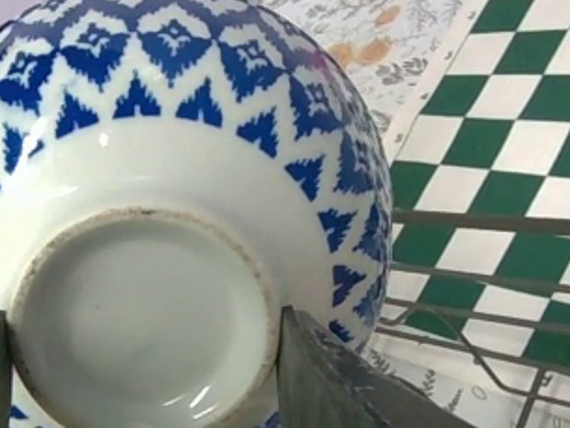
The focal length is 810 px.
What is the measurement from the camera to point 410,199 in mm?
542

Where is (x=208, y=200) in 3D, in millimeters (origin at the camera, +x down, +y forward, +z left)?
(-2, 141, 14)

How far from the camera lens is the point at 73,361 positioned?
14.3cm

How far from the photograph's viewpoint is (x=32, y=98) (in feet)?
0.473

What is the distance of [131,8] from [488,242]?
36.4cm

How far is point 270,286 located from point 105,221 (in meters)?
0.031

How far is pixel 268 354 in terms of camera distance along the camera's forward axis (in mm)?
145

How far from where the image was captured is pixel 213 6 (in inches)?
6.35

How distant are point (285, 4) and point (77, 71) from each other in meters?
0.669

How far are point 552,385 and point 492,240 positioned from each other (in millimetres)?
99

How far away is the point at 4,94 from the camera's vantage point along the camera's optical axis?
5.71 inches

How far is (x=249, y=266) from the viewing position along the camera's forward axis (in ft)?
0.464

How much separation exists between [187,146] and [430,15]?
536 mm

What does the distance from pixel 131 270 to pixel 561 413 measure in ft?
1.038

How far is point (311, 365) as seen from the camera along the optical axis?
11.9 cm

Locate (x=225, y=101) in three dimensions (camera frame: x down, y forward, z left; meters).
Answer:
(-0.020, 0.148, 0.011)

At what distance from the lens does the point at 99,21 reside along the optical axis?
0.151 m

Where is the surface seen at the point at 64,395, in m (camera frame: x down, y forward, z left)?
(0.033, 0.143, 0.041)
